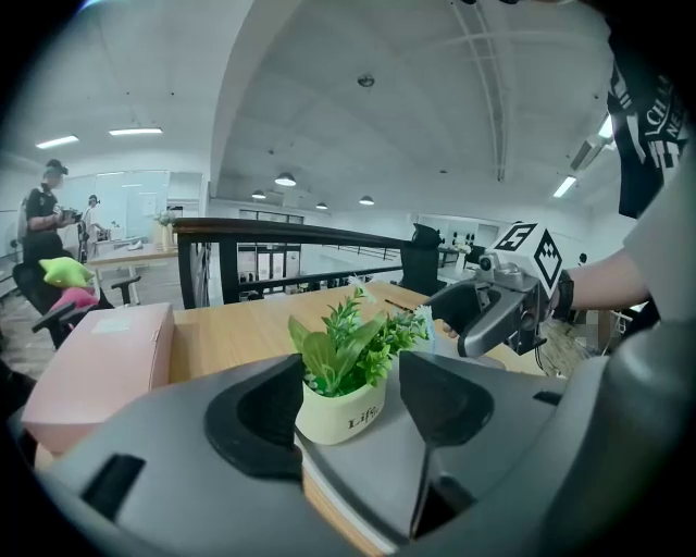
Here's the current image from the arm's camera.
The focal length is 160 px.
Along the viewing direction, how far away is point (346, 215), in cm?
Close to 711.0 centimeters.
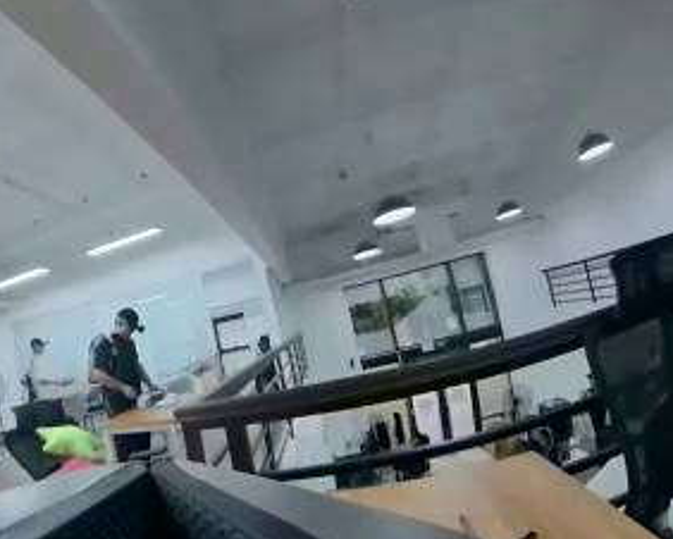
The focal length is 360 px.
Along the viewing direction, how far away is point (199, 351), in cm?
Close to 525.5 centimeters.
